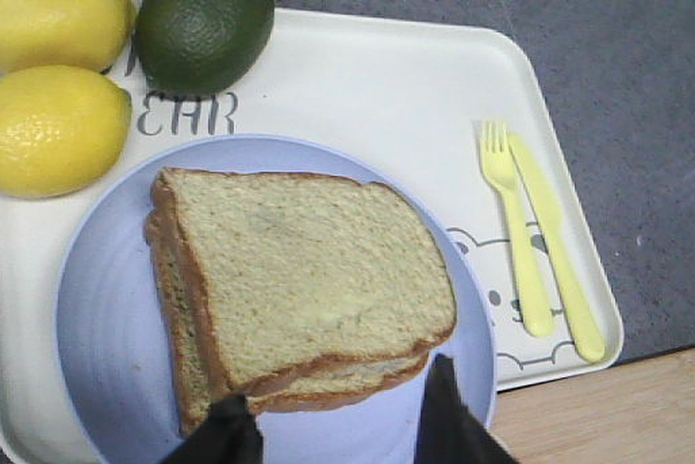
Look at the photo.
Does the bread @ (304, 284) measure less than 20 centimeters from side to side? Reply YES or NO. YES
